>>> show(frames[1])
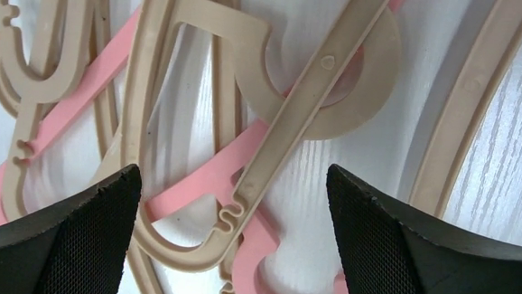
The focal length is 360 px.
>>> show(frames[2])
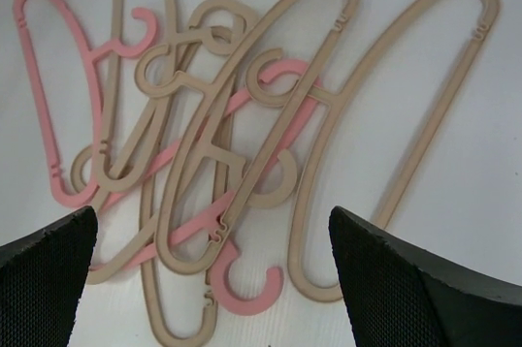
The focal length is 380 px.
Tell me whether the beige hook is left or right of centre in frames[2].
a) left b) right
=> a)
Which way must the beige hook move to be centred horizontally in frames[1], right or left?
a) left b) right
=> a)
